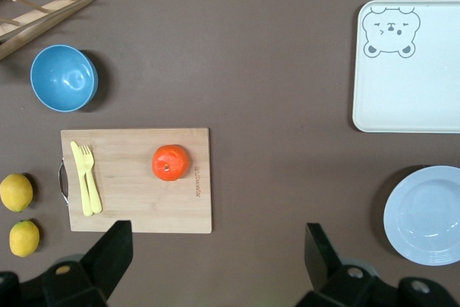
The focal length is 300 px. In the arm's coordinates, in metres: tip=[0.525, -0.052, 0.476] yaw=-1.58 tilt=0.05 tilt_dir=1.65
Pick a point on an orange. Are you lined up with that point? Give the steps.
Orange: at (170, 162)
Spot straight below the gripper: (244, 135)
Gap right in the picture ≈ -0.148 m
Gap up in the picture ≈ -0.044 m
Picture right, in the arm's axes = (cos(yaw), sin(yaw)) = (cos(-1.58), sin(-1.58)) = (-0.009, -1.000)
Picture up, in the arm's axes = (-sin(yaw), cos(yaw)) = (1.000, -0.009)
Move = gap right × picture right + gap up × picture up = -0.148 × (-0.009, -1.000) + (-0.044) × (1.000, -0.009) = (-0.043, 0.148) m
Goal = tip + move = (0.525, -0.052) + (-0.043, 0.148) = (0.482, 0.096) m
Distance to move = √((-0.043)² + 0.148²) = 0.154 m
Lined up (within 0.02 m)? 0.154 ≥ 0.02, so no
